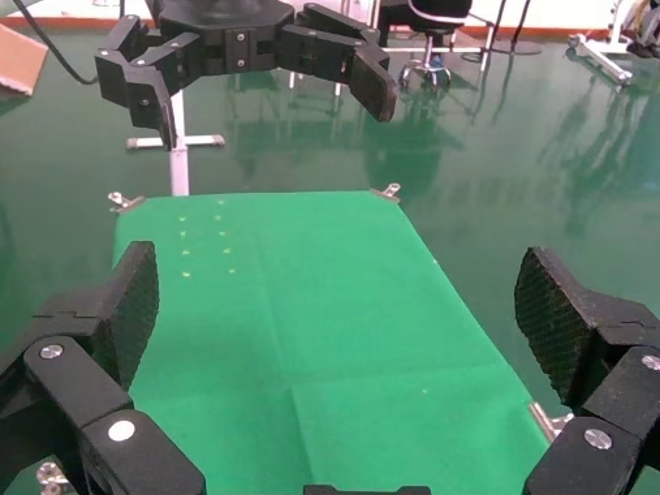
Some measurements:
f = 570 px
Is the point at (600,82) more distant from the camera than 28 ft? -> no
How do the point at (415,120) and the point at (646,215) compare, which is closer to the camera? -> the point at (646,215)
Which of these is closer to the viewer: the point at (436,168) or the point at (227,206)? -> the point at (227,206)
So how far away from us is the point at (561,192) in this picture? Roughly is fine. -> 9 ft
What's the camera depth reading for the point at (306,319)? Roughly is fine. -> 3 ft
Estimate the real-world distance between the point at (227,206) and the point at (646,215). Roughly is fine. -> 7 ft
